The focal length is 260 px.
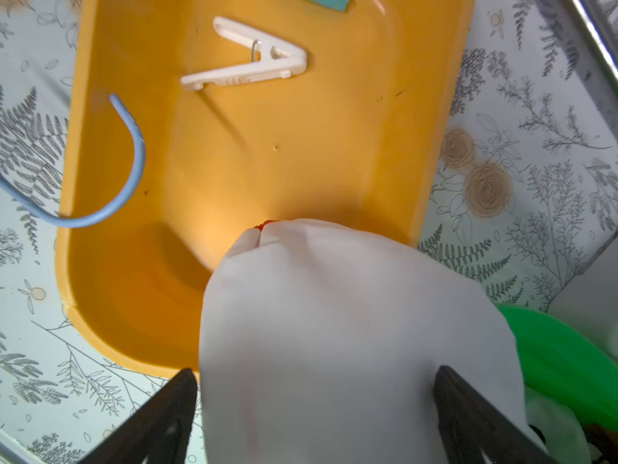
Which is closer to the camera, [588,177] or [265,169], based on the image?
[265,169]

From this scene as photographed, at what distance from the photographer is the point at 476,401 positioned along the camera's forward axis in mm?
72

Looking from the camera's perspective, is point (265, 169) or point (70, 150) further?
point (265, 169)

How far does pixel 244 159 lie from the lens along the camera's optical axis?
18.2cm

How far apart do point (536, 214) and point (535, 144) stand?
0.175 ft

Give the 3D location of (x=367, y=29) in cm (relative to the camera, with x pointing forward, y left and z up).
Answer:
(18.2, -4.1, 13.1)

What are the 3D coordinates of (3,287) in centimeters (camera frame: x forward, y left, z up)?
(17.6, 20.5, -3.5)

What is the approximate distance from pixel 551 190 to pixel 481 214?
0.213ft

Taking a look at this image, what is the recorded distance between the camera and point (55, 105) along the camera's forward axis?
168 millimetres

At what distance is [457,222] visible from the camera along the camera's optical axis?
0.685 ft

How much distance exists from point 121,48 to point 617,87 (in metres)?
0.312

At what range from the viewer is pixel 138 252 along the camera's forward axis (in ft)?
0.549

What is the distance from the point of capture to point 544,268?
0.730 ft

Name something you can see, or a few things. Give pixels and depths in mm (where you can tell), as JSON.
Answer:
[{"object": "hanger", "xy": [139, 157]}, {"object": "yellow tray", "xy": [298, 161], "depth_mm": 186}, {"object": "white clothespin", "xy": [268, 70], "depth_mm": 171}]

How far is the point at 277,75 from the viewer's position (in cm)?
17.6

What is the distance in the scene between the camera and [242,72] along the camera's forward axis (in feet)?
0.557

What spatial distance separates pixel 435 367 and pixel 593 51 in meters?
0.240

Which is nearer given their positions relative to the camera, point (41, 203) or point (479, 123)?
point (41, 203)
